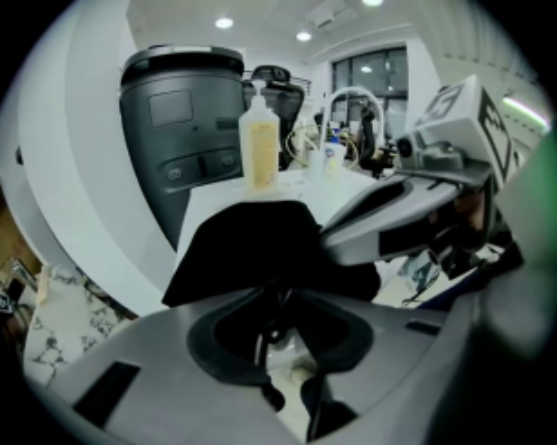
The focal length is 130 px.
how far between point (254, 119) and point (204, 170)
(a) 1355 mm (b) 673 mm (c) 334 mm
c
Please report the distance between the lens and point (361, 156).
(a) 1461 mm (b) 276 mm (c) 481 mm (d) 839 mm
a
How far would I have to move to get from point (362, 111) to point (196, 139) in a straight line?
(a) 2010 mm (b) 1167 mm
a
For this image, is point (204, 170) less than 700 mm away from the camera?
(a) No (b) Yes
b
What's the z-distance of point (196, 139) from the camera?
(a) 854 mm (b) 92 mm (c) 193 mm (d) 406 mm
d
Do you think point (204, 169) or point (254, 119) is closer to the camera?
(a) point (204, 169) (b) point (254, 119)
b
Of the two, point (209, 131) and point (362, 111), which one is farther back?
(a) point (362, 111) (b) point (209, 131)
a
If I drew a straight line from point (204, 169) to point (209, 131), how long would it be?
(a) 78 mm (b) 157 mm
b
